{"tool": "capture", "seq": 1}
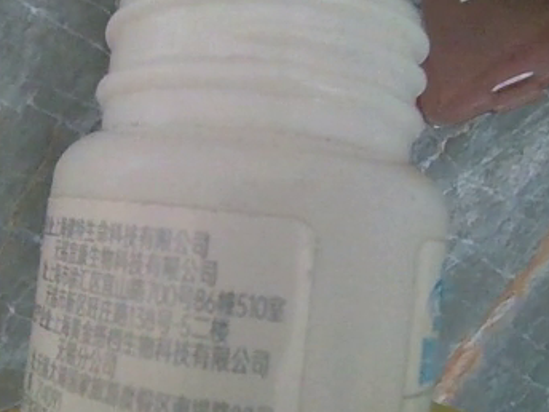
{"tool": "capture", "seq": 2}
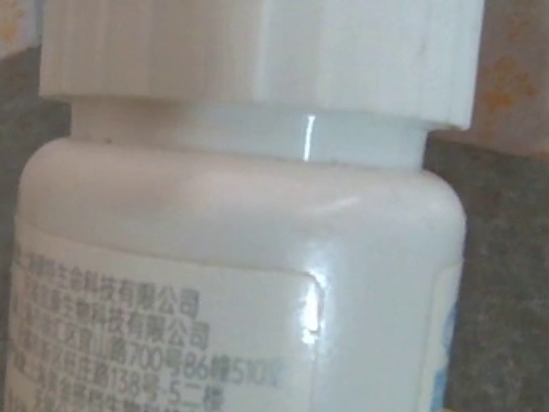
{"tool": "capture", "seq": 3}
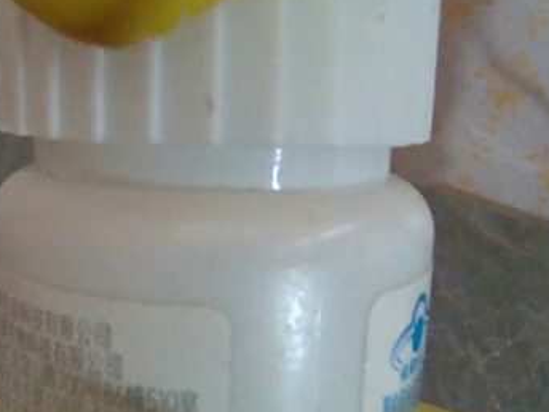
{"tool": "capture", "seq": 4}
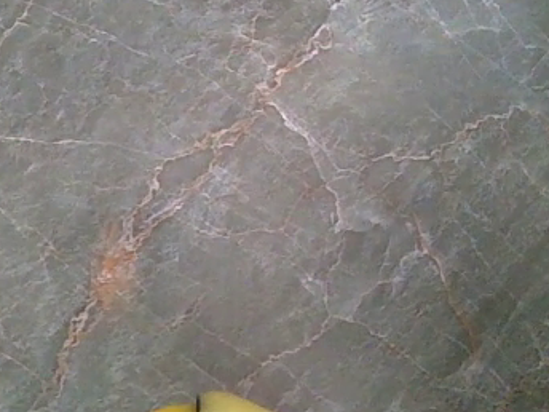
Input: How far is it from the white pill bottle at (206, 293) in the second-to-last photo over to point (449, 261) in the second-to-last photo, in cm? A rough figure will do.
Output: 47 centimetres
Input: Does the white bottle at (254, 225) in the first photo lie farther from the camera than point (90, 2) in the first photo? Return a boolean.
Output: false
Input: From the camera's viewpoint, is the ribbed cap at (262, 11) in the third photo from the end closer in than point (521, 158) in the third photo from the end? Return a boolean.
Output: true
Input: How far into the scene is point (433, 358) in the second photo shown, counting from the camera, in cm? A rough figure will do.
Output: 6 centimetres
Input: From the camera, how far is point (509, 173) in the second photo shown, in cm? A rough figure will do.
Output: 52 centimetres
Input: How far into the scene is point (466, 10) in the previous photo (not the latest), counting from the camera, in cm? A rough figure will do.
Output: 57 centimetres
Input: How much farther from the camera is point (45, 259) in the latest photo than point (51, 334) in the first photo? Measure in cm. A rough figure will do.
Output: 9 centimetres
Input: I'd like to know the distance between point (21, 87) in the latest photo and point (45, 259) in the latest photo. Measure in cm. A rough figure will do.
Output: 4 centimetres
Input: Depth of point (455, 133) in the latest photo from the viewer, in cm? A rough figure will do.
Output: 18 centimetres
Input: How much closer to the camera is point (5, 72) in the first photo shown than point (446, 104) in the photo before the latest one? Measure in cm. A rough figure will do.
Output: 51 centimetres
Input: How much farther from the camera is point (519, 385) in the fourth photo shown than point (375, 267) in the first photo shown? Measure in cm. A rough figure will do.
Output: 13 centimetres
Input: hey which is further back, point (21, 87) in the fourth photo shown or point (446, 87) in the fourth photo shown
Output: point (446, 87) in the fourth photo shown
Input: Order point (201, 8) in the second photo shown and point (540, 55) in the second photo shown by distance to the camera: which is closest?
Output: point (201, 8) in the second photo shown
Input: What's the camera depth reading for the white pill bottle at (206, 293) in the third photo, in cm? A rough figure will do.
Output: 5 centimetres
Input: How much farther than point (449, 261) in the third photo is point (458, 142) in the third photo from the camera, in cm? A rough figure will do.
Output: 13 centimetres
